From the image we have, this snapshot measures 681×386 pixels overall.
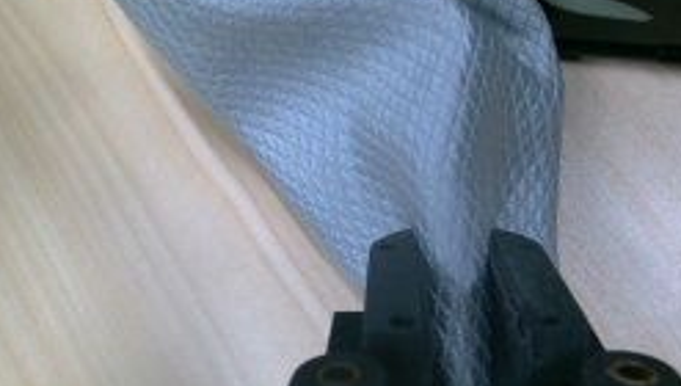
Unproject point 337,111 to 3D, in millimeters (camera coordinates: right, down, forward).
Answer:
(0, -13, 102)

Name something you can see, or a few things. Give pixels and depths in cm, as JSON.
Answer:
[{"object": "cloth", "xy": [395, 95], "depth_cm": 9.3}]

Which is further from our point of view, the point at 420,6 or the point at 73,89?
the point at 73,89

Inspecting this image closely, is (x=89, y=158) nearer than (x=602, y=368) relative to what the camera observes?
No

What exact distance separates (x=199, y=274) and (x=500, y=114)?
8.3cm

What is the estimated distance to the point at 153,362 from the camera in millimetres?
142

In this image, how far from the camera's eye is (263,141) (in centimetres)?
11.1

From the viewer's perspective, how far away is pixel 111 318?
147 mm

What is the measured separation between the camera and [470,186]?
3.29 inches

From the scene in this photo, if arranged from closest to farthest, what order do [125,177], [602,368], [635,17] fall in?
1. [602,368]
2. [635,17]
3. [125,177]

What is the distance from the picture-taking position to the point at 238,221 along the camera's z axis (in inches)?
5.60

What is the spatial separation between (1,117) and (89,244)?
0.05m

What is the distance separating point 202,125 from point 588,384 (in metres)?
0.12

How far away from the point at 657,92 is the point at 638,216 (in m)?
0.03

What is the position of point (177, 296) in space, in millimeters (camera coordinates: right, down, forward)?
(-38, 24, 143)

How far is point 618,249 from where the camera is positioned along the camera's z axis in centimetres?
11.5

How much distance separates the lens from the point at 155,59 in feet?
0.52

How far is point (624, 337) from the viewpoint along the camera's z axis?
0.11m
